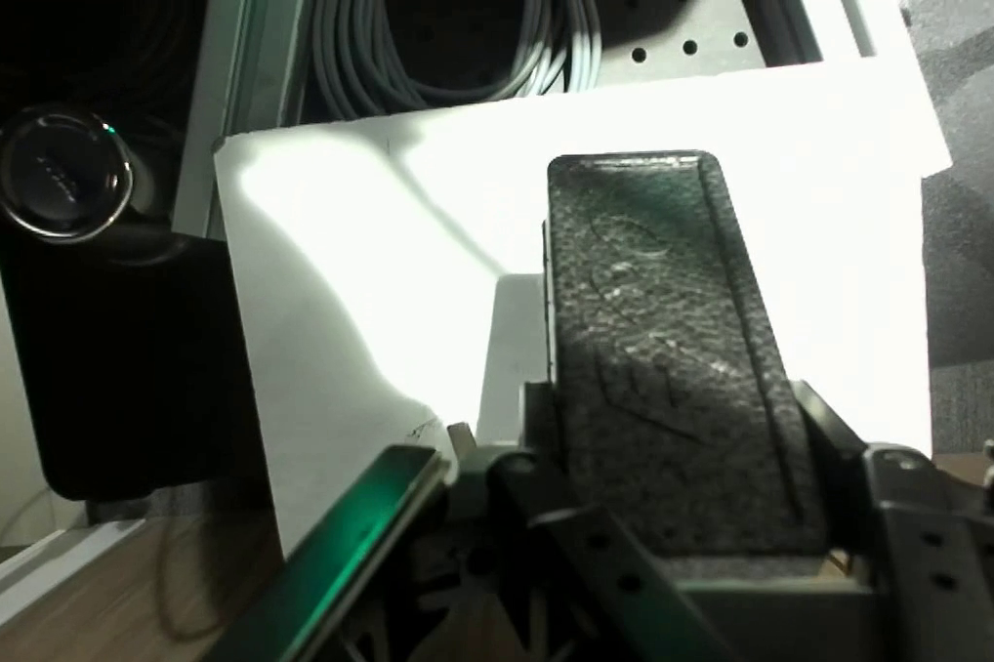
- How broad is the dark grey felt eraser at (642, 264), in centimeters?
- About 4.9cm, judging by the image.
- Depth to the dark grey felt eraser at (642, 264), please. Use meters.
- Somewhere near 0.166m.
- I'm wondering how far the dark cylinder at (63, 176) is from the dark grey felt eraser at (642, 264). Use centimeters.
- It's about 24.9cm.
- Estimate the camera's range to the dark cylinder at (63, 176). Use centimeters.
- 28.5cm or so.
